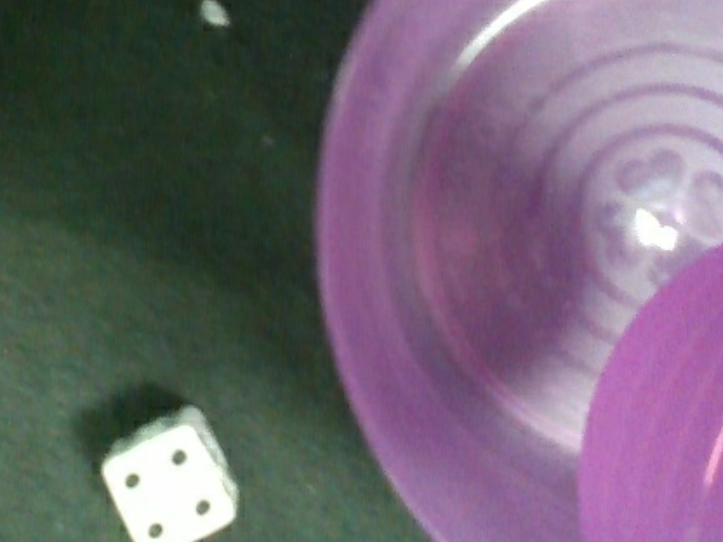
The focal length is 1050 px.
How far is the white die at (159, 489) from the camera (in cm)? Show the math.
Physical size ≈ 1.8 cm
Edges: (119, 510), (223, 458)
Size in pixels = √((223 − 119)² + (510 − 458)²) = 116 px
Depth = focal length × physical size / size in pixels = 1050 × 1.8 / 116 = 16.3 cm
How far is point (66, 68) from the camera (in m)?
0.18
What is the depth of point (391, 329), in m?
0.17
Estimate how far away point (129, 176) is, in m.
0.18
